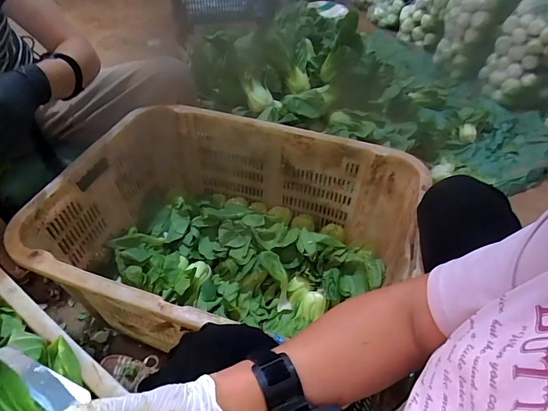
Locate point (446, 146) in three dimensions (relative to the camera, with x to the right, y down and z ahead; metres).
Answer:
(0.639, -0.220, 1.332)

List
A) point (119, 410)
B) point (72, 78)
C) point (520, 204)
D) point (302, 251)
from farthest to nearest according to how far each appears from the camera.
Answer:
point (520, 204)
point (302, 251)
point (72, 78)
point (119, 410)

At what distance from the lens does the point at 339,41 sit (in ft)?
3.021

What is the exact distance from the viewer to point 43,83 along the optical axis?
0.542m

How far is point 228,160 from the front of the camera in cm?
90.9

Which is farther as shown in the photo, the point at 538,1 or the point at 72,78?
the point at 538,1

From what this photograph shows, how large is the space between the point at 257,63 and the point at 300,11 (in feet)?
0.806

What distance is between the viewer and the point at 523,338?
234 millimetres

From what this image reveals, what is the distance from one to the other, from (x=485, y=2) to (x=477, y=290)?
1.747 m

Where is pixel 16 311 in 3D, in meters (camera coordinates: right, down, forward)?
(-0.353, 0.145, 0.484)

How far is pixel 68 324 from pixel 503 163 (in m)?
1.440

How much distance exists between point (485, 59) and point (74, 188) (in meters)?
1.762

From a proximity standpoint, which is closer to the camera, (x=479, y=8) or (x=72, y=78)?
(x=72, y=78)

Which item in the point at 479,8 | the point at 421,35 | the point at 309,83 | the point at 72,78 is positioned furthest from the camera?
the point at 421,35

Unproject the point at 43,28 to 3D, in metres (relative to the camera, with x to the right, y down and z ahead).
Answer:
(-0.415, -0.319, 0.638)

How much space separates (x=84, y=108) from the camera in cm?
83.1

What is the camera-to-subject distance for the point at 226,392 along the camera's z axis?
0.311 m

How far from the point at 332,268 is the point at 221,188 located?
373 millimetres

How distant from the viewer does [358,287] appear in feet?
2.622

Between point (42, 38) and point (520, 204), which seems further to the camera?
point (520, 204)

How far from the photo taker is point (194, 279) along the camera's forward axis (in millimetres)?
821

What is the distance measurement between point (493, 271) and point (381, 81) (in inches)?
32.79

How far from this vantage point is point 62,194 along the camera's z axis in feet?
2.191
